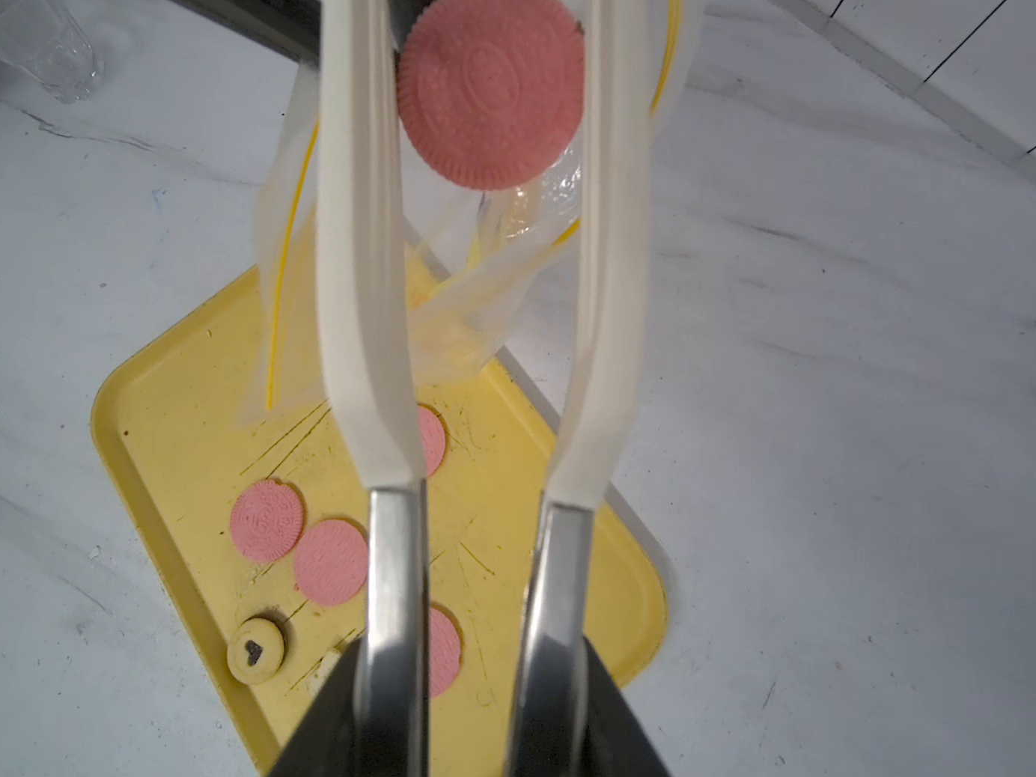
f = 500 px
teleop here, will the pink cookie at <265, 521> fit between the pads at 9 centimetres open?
Yep.

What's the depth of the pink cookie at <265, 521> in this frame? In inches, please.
The pink cookie at <265, 521> sits about 11.4 inches away.

